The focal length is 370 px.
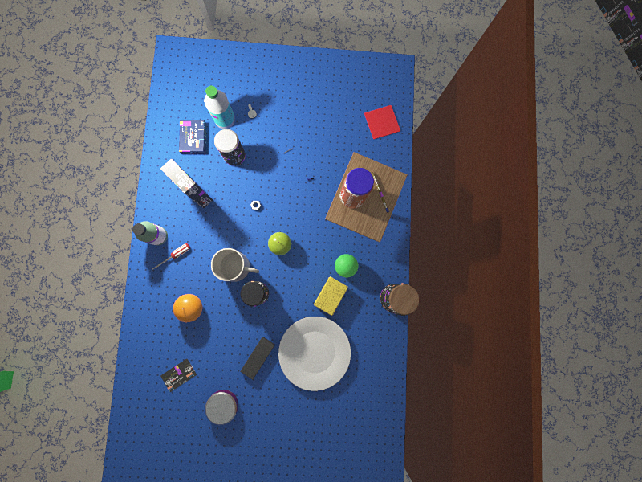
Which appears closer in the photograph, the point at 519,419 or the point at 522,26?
the point at 519,419

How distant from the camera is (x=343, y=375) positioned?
103.7cm

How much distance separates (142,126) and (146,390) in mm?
1573

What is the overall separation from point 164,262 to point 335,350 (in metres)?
0.55

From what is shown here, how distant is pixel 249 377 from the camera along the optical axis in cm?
102.4

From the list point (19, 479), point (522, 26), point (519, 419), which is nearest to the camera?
point (519, 419)

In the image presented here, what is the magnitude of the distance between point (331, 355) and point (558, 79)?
2218 millimetres

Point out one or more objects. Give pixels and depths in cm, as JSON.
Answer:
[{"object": "sponge", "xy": [331, 296], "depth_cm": 104.5}, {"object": "bottle", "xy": [219, 108], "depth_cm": 101.4}, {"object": "block", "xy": [258, 357], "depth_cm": 103.0}, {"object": "box", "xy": [193, 136], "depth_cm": 109.7}]

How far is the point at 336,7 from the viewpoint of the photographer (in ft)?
7.26

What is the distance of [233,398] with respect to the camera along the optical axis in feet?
3.31

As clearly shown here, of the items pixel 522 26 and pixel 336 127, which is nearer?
pixel 522 26

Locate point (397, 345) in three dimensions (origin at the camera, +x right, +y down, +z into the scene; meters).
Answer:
(0.222, 0.303, 1.071)

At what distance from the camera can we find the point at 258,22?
218.0cm

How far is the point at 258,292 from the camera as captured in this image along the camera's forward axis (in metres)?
0.97

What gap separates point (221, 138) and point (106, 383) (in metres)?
1.58

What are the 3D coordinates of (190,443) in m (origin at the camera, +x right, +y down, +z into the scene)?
(-0.358, 0.557, 1.016)

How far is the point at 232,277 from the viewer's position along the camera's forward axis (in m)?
1.07

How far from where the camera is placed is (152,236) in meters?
0.99
